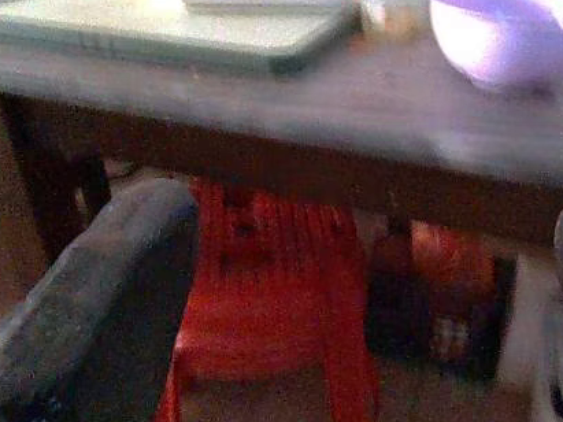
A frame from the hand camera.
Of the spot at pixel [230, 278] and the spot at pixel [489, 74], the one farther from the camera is the spot at pixel [230, 278].
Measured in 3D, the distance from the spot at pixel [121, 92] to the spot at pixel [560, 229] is 15.1 in.
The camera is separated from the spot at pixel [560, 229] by 3.8 in.
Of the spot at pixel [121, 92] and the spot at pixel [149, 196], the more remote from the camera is the spot at pixel [121, 92].
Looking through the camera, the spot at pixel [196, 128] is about 16.4 in away.
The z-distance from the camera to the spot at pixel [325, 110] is 15.5 in.
